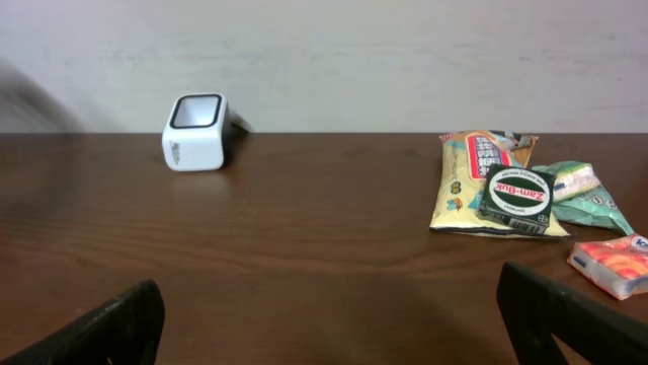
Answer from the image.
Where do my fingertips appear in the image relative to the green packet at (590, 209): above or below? In the image, the fingertips are below the green packet at (590, 209).
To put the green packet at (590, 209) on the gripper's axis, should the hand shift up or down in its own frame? The gripper should go down.
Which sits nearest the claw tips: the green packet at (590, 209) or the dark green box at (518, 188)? The dark green box is nearest.
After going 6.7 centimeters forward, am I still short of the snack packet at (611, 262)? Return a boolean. true
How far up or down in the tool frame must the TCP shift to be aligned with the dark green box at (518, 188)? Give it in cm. Shift 7.6 centimeters down.
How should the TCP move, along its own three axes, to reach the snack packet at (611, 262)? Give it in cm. It's 25.3 centimeters right, 11.2 centimeters down and 16.0 centimeters forward in the gripper's frame.
